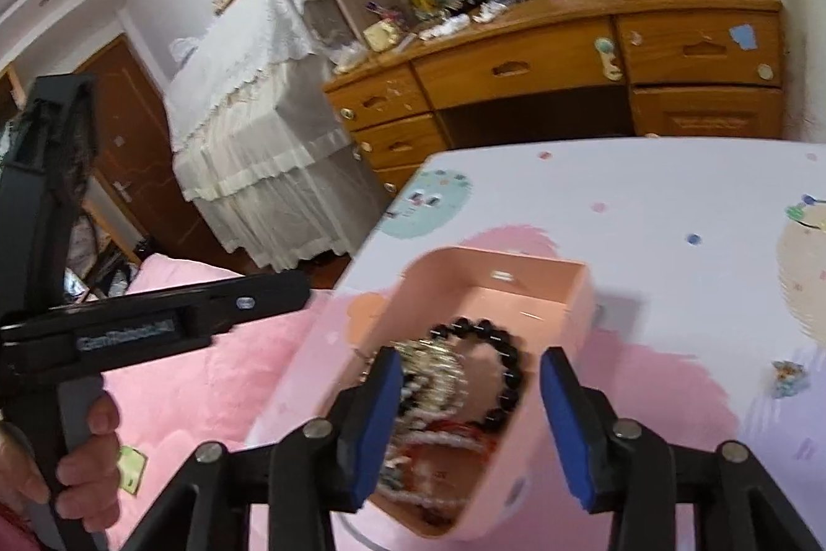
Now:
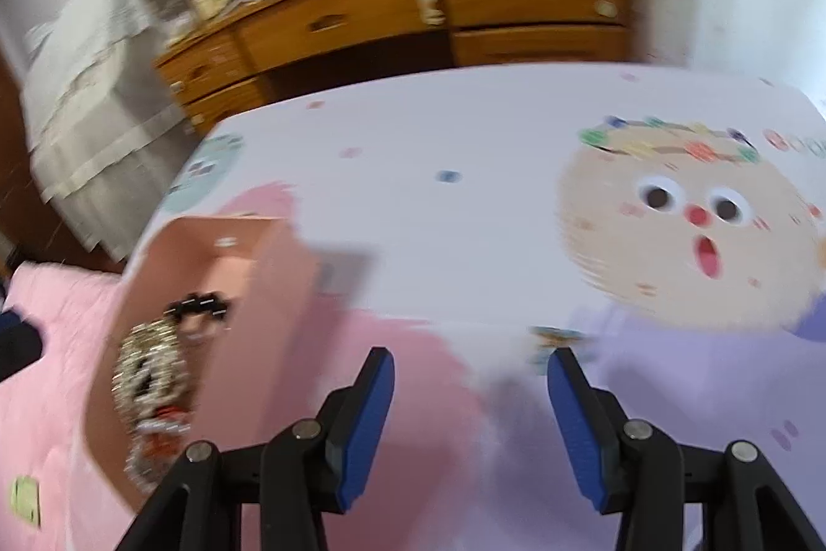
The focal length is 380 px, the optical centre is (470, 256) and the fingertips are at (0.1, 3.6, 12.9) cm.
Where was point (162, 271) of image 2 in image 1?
[419, 293]
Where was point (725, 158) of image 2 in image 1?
out of view
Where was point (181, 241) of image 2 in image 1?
[441, 268]
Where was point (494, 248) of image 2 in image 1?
[738, 301]
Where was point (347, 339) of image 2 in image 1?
[631, 369]
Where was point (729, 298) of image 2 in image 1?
out of view
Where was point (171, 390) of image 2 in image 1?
[451, 405]
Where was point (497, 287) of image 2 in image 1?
[745, 332]
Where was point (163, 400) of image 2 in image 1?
[442, 414]
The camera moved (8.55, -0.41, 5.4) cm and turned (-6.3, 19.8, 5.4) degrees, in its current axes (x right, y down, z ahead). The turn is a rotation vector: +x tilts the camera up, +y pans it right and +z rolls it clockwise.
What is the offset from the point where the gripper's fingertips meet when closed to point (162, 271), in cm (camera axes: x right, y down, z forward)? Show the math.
Same point in image 1: (419, 293)
Lens distortion: too large to triangulate
Depth ~ 20.1 cm
Right of the camera ~ -21.6 cm
Down from the camera ~ 1.0 cm
Offset = (right, down, depth) - fingertips = (-21.6, 1.0, 20.1) - (0.1, 3.6, 12.9) = (-21.7, -2.6, 7.2) cm
Between the fingers? no
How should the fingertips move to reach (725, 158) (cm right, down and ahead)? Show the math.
Same point in image 1: out of view, so can't triangulate
Depth ~ 20.6 cm
Right of the camera ~ 17.0 cm
Down from the camera ~ -6.6 cm
Offset = (right, down, depth) - fingertips = (17.0, -6.6, 20.6) - (0.1, 3.6, 12.9) = (16.9, -10.2, 7.7) cm
Between the fingers? no
